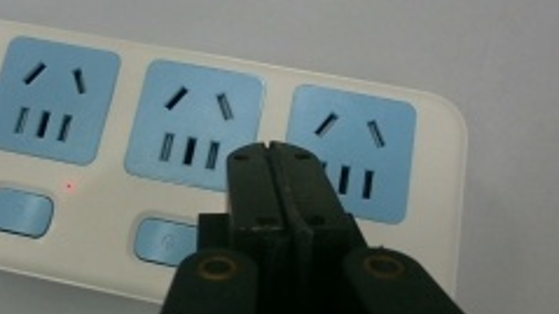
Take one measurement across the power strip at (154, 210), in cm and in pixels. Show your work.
Physical size ~ 6.9 cm
Opposite edges: (140, 298), (182, 51)
Size in pixels = sqrt((182 - 140)**2 + (298 - 51)**2) = 251 px
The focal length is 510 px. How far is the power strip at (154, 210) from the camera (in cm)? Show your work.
Depth = focal length * physical size / size in pixels = 510 * 6.9 / 251 = 14.0 cm
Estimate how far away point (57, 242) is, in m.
0.134
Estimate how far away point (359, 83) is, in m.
0.143
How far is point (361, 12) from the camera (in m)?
0.181
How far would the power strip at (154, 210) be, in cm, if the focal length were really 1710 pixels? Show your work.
Depth = focal length * physical size / size in pixels = 1710 * 6.9 / 251 = 47.0 cm
